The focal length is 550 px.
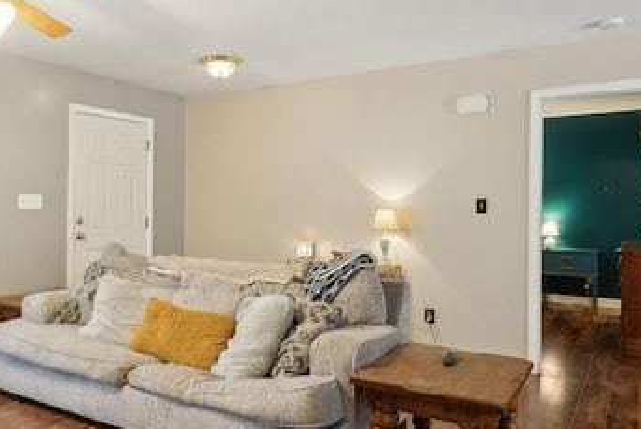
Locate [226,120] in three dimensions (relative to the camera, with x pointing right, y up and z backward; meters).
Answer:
(-1.01, 0.99, -5.71)

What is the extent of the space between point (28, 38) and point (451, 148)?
337cm

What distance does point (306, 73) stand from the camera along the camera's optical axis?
503cm

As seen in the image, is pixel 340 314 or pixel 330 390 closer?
pixel 330 390

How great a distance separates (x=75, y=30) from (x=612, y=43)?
3.72 meters

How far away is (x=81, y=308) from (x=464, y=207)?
9.91ft

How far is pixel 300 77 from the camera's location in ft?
16.9

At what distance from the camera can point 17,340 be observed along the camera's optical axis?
3.14 meters

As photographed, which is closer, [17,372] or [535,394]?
[17,372]

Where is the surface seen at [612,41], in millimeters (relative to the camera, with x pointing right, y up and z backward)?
(1975, 1200, -4201)

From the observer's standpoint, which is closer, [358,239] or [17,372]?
[17,372]

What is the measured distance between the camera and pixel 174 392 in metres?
2.59

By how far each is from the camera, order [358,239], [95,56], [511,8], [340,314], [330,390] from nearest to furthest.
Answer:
[330,390] → [340,314] → [511,8] → [95,56] → [358,239]

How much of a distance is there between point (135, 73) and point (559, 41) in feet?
11.1

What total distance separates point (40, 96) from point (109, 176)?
977mm

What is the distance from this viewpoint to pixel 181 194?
589cm

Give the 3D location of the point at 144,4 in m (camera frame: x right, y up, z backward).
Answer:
(-1.06, 1.26, -3.18)

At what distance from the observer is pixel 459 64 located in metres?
4.67

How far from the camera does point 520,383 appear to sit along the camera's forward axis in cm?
243

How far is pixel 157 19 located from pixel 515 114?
2.75m

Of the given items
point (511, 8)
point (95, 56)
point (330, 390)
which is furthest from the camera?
point (95, 56)

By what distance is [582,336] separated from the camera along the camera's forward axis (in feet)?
18.7

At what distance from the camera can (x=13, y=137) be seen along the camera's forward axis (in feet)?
13.3
